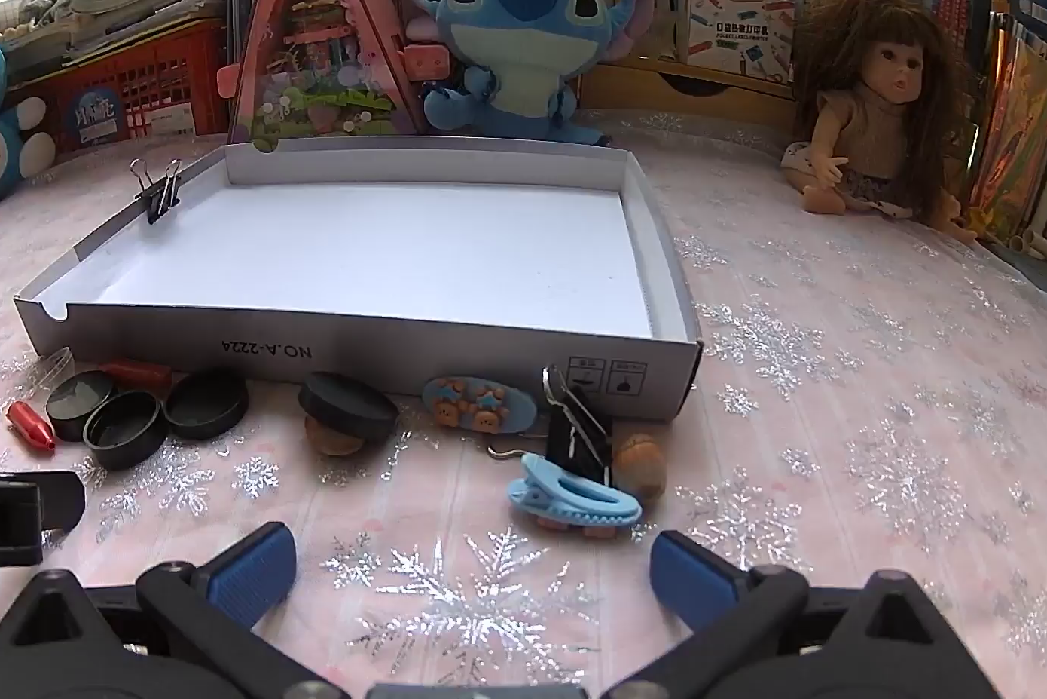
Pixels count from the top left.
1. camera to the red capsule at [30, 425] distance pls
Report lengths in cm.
~17.4cm
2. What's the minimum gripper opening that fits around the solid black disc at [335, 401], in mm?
~32mm
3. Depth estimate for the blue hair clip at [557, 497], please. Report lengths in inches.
~6.1in
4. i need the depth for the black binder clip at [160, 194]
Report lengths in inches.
~11.7in
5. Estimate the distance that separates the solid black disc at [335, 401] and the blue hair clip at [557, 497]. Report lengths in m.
~0.072m
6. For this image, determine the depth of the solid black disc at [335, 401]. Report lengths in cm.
~16.8cm
